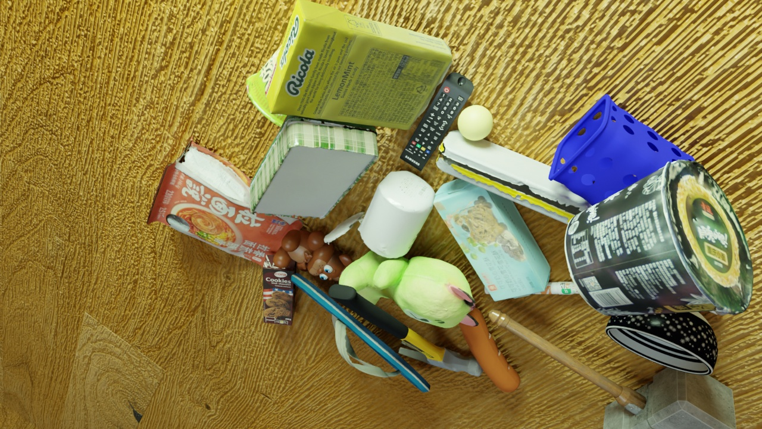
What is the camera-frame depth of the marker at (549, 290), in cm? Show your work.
Edge pixels: (483, 288), (577, 288)
Real size across the line of sight ~ 12.8 cm
Size in pixels = 577 - 483 = 94 px
Focal length ~ 550 px
Distance = focal length * real size / size in pixels = 550 * 12.8 / 94 = 74.9 cm
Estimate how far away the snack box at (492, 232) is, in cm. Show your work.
Edge pixels: (457, 179), (528, 296)
Real size across the line of sight ~ 17.5 cm
Size in pixels = sqrt((528 - 457)**2 + (296 - 179)**2) = 137 px
Distance = focal length * real size / size in pixels = 550 * 17.5 / 137 = 70.3 cm
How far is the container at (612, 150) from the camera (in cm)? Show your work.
Edge pixels: (604, 95), (692, 160)
Real size across the line of sight ~ 11.4 cm
Size in pixels = sqrt((692 - 604)**2 + (160 - 95)**2) = 109 px
Distance = focal length * real size / size in pixels = 550 * 11.4 / 109 = 57.5 cm
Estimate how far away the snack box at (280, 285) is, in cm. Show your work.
Edge pixels: (272, 255), (270, 323)
Real size across the line of sight ~ 11.8 cm
Size in pixels = sqrt((272 - 270)**2 + (323 - 255)**2) = 68 px
Distance = focal length * real size / size in pixels = 550 * 11.8 / 68 = 95.4 cm
